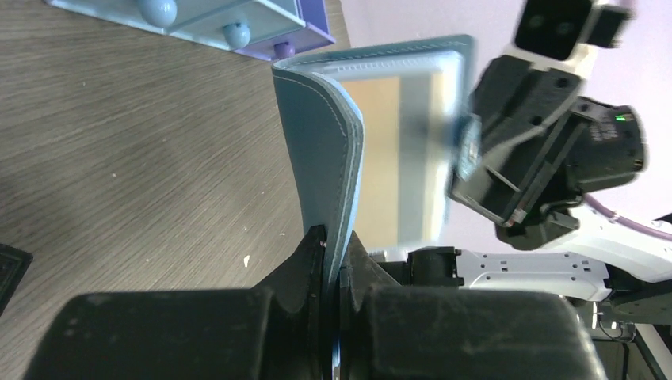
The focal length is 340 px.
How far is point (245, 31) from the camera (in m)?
0.25
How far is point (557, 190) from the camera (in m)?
0.30
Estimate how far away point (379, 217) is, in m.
0.17
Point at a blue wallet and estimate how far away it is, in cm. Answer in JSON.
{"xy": [376, 166], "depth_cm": 15.4}
